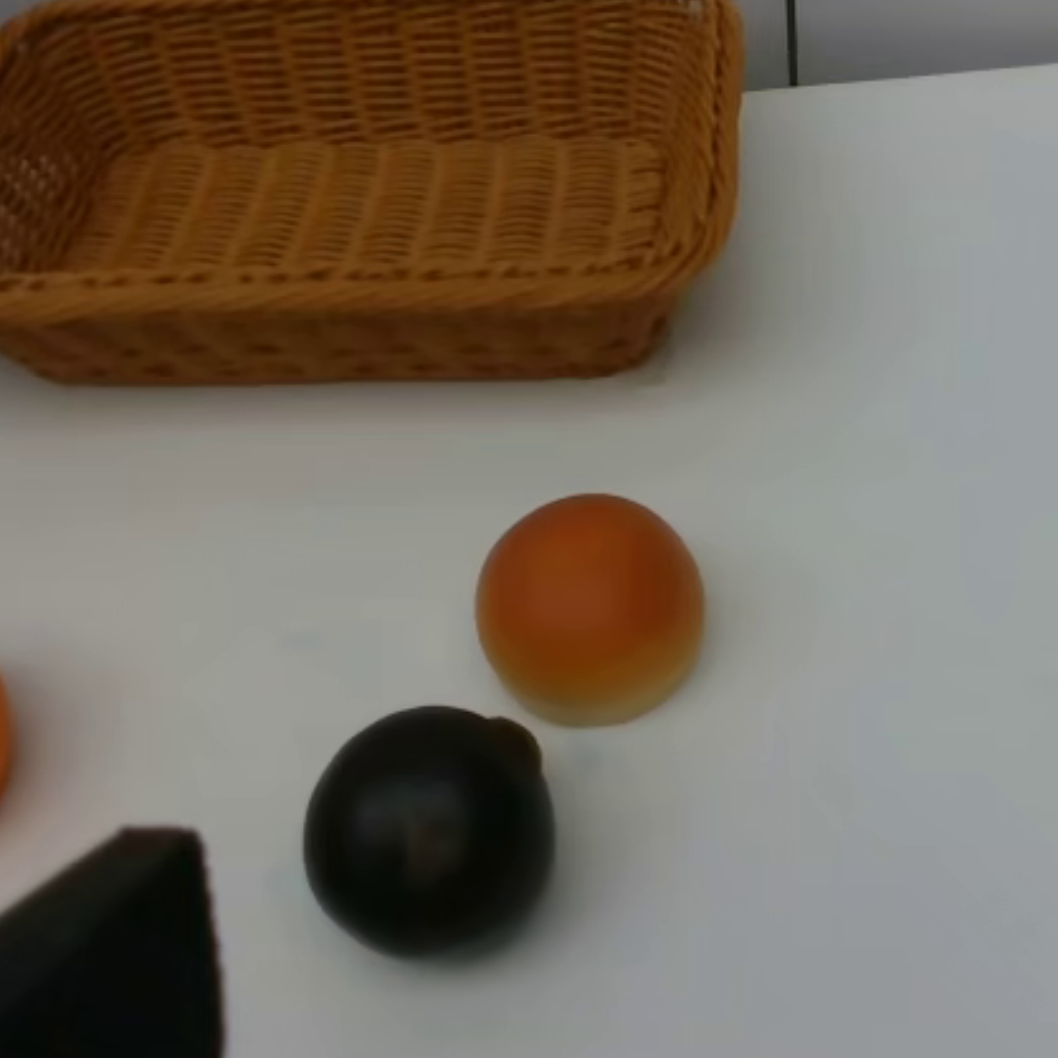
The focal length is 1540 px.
Operator: Ignore everything else; how wide is the dark fruit (m)? Leave out the unit.
Robot: 0.061
Operator: what depth is the dark fruit at
Use m. Leave out the unit.
Robot: 0.370
Operator: How far away does the tan basket sit from the point where this was shot (m)? Leave out the unit.
Robot: 0.649
